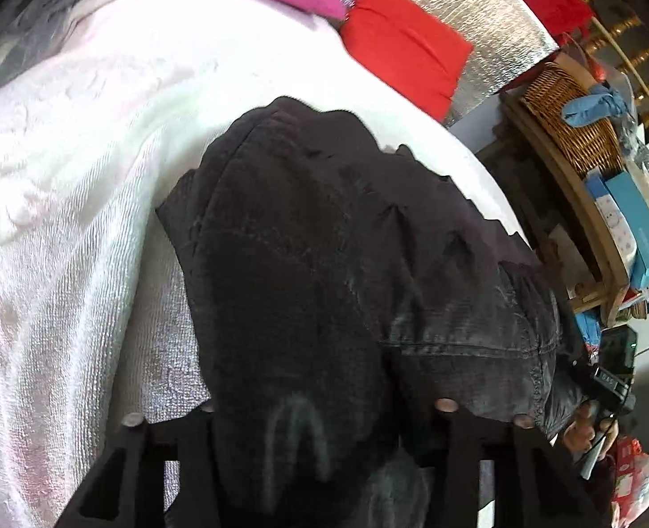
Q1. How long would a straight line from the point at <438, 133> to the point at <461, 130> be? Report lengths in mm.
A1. 631

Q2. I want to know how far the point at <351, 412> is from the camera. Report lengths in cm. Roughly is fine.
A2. 8

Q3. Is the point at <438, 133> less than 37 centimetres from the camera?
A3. no

